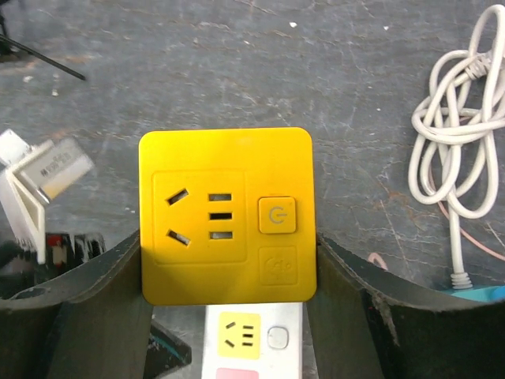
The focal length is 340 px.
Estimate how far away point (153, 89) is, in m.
0.38
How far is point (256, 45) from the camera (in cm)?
37.6
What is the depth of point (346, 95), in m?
0.34
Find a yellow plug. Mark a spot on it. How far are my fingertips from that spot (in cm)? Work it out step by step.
Where the fingertips would meet: pixel (230, 229), depth: about 15.0 cm
Yellow plug: pixel (225, 179), depth: about 11.5 cm
Ahead = object depth - fingertip depth = 11.5 - 15.0 = -3.5 cm
Right of the fingertips: about -0.1 cm
Down from the fingertips: about -2.0 cm
Straight-line distance = sqrt(ahead^2 + right^2 + down^2) = sqrt((-3.5)^2 + (-0.1)^2 + (-2.0)^2) = 4.0 cm
